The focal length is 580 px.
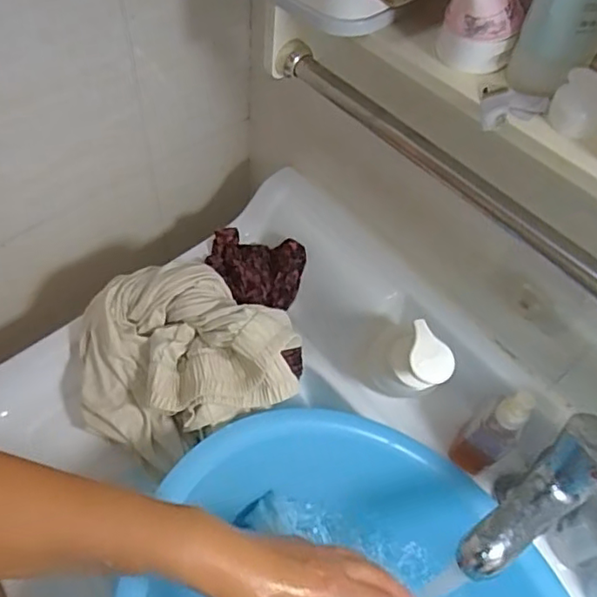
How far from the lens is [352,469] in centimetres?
61.7

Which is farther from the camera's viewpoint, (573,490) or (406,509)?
(406,509)

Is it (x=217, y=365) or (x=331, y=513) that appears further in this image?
(x=331, y=513)

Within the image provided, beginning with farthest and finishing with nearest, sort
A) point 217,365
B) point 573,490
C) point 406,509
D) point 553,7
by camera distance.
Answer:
point 406,509, point 217,365, point 573,490, point 553,7

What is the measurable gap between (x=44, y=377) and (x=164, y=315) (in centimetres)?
15.9

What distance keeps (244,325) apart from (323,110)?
308mm

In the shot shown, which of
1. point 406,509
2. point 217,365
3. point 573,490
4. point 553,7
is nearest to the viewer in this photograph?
point 553,7

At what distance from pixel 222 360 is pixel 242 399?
0.133 ft

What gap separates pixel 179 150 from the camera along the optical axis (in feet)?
2.24

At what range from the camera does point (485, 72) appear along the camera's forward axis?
13.31 inches

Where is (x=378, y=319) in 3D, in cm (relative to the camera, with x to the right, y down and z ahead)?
(7.8, 1.8, 64.1)

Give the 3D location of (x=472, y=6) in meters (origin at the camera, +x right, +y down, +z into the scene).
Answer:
(0.089, -0.152, 0.295)

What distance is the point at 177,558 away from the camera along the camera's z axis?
387 mm

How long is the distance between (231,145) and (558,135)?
490mm

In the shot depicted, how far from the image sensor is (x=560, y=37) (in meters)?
0.30

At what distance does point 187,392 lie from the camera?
0.55 meters

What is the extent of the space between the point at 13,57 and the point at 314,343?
0.43 metres

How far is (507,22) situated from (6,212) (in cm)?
50.7

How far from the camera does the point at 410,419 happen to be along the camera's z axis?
0.64 meters

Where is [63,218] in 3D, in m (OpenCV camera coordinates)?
(-0.278, -0.092, 0.639)

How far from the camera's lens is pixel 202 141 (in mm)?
694

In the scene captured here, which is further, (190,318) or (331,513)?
(331,513)

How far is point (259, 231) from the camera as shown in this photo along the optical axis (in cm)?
70.1
